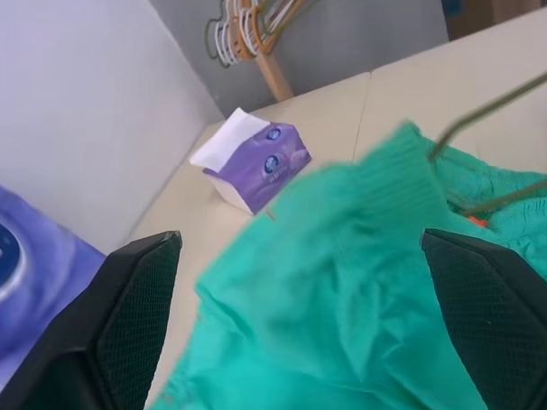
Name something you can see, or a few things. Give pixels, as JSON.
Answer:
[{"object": "shorts", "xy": [346, 290]}]

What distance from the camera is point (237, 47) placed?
22.11 inches

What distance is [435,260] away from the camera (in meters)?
0.098

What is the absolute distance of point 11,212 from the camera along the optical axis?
1.218 ft

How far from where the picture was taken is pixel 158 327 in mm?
84

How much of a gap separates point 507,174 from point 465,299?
0.288m

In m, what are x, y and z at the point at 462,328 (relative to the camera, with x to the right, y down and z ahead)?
(0.044, 0.029, 0.083)

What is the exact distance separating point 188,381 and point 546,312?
0.290 m

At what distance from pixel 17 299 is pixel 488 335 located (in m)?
0.401

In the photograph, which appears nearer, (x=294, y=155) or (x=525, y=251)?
(x=525, y=251)

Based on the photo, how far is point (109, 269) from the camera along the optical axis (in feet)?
0.246

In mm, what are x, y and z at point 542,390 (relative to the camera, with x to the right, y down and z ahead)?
(46, 32, 60)

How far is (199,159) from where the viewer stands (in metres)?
0.502

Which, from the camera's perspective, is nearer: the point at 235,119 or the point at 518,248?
the point at 518,248

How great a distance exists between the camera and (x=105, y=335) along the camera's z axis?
2.41 inches

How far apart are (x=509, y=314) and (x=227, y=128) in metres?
0.486

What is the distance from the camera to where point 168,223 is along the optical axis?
1.906ft

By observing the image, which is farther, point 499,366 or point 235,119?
point 235,119
